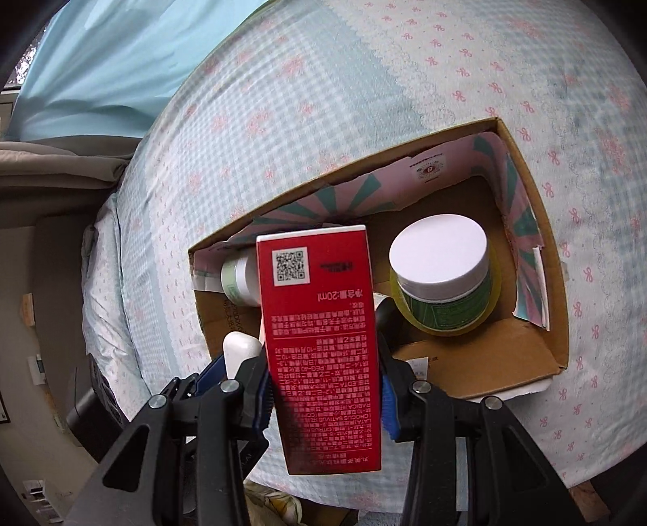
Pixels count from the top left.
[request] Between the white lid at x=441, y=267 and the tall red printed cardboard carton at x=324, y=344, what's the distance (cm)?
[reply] It comes to 9.4 cm.
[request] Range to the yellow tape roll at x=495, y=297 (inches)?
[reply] Estimated at 6.6 in.
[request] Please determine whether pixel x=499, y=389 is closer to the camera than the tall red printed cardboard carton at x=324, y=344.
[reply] No
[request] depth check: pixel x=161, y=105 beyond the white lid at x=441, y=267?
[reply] Yes
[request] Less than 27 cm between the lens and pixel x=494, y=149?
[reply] Yes
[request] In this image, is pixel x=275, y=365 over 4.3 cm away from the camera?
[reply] Yes
